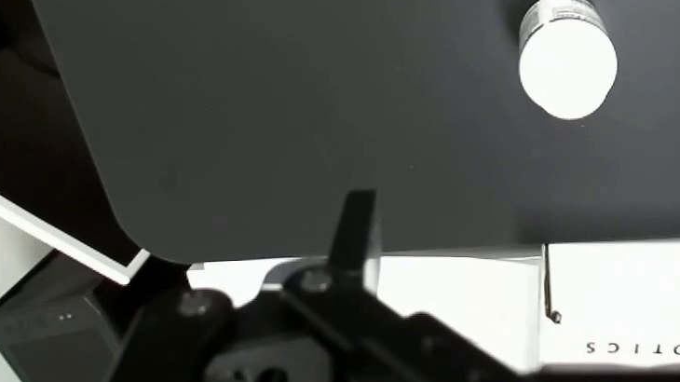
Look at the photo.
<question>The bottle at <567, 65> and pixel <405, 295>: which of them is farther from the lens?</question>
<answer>pixel <405, 295></answer>
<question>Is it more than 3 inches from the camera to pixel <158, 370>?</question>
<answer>Yes</answer>
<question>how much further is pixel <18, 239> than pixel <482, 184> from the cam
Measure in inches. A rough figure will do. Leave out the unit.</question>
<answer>26</answer>
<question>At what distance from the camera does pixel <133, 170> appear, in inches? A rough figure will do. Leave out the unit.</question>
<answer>23</answer>
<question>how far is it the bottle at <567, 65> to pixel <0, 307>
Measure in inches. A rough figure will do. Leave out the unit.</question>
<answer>40</answer>
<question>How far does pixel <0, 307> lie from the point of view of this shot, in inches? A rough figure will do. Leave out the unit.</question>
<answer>44</answer>
